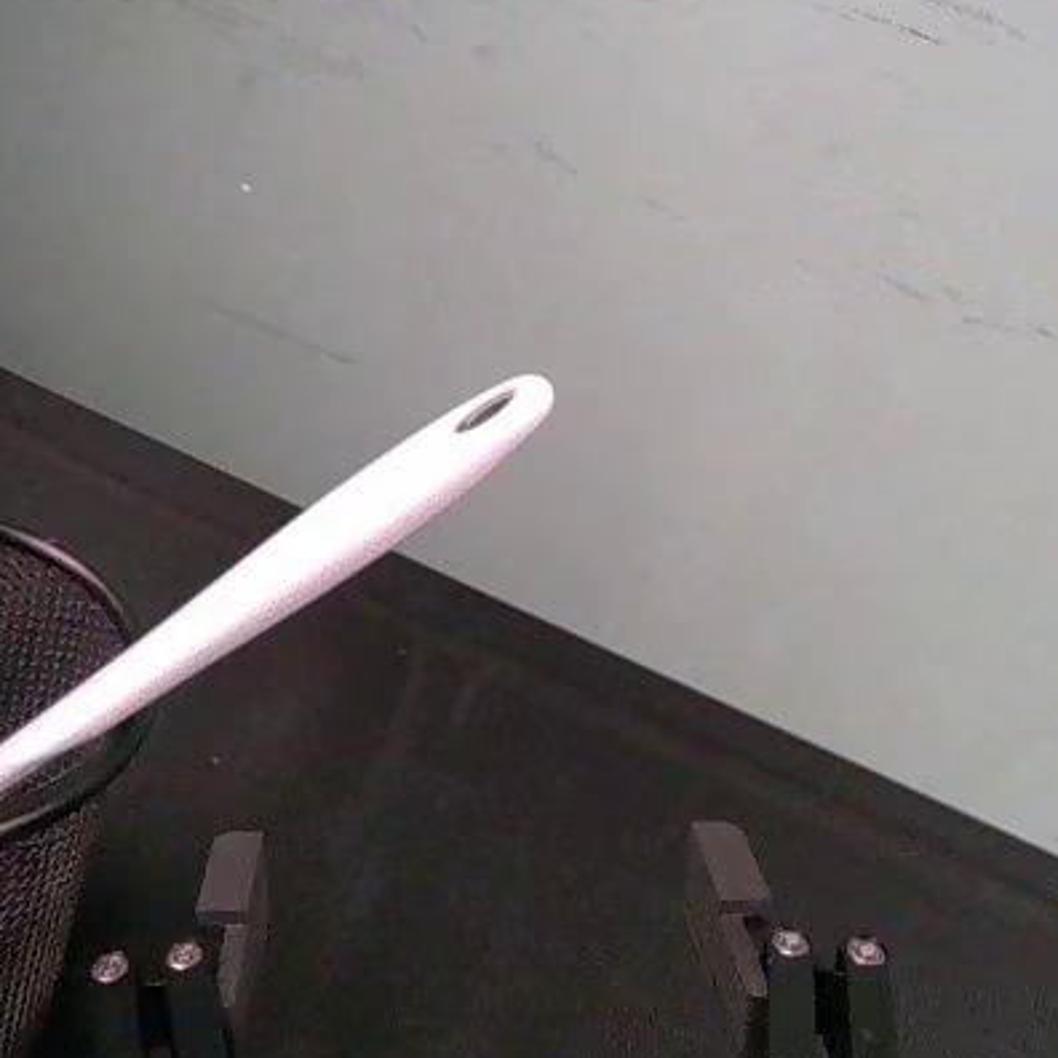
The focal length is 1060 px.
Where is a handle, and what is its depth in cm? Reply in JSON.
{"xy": [410, 484], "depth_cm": 16.4}
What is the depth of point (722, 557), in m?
0.73
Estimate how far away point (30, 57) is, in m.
0.75
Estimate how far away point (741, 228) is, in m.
0.65
